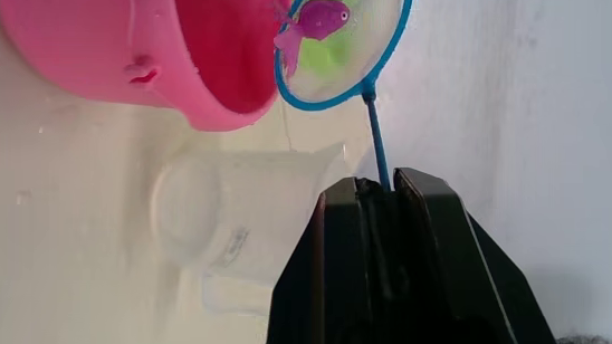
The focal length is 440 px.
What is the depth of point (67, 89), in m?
0.20
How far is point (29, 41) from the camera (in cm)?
17.1
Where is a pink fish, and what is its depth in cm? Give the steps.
Pixel: (324, 15)
Edge pixels: (282, 53), (338, 0)
Apparent size = sqrt((338 - 282)**2 + (53 - 0)**2) = 77 px
Actual size ~ 3.1 cm
Distance from the camera = focal length * actual size / apparent size = 440 * 3.1 / 77 = 17.7 cm
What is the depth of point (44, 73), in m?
0.19
